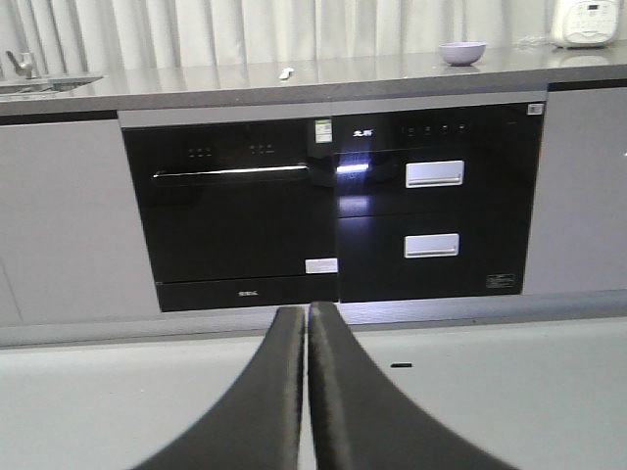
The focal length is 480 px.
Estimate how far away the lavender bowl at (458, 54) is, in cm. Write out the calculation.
Physical span ≈ 11.4 cm
Opposite edges: (440, 54), (482, 54)
Apparent span = 482 − 440 = 42 px
Depth = focal length × physical span ÷ apparent span = 480 × 11.4 ÷ 42 = 130.3 cm
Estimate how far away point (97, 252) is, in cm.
148.1
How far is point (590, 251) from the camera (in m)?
1.508
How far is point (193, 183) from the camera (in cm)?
138.6
